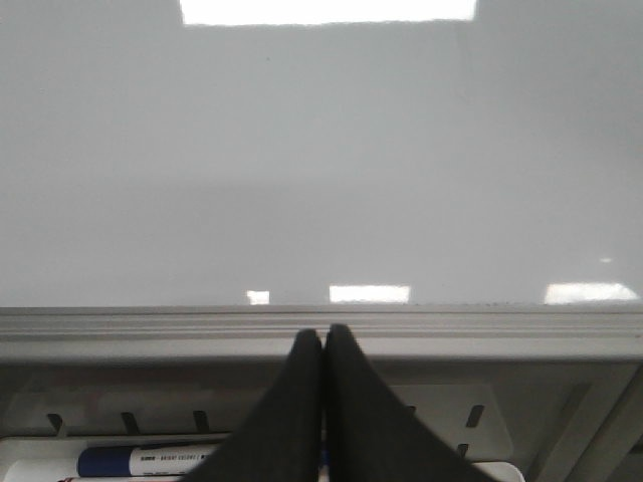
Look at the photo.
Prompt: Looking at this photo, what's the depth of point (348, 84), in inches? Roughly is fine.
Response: 7 inches

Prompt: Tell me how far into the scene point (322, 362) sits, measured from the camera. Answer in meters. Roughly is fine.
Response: 0.10 meters

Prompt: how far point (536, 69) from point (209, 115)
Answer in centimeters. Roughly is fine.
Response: 13 centimeters

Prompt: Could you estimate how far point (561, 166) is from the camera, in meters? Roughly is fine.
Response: 0.19 meters

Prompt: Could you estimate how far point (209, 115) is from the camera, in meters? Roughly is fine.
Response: 0.18 meters

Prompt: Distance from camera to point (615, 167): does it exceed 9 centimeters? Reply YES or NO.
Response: YES

